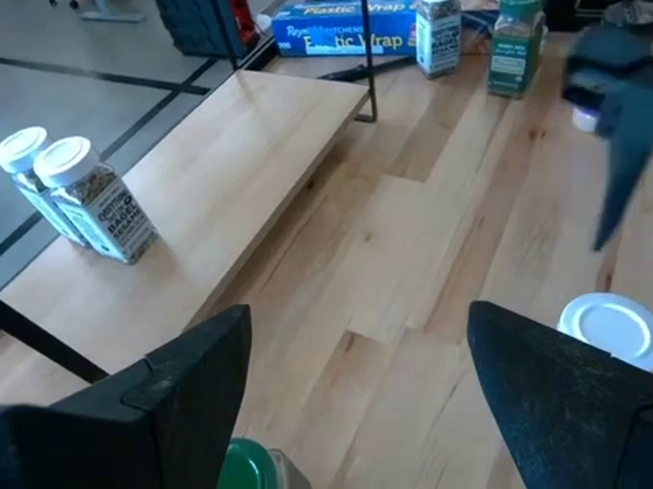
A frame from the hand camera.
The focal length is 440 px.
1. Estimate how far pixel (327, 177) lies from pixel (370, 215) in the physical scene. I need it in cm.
7.8 cm
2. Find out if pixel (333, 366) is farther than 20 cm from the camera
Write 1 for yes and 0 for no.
1
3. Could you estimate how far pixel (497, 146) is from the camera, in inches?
18.4 in.
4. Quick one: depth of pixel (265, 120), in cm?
Its depth is about 49.7 cm.
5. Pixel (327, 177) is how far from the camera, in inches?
Depth: 19.1 in.
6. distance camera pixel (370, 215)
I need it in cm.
It's 43.6 cm away.
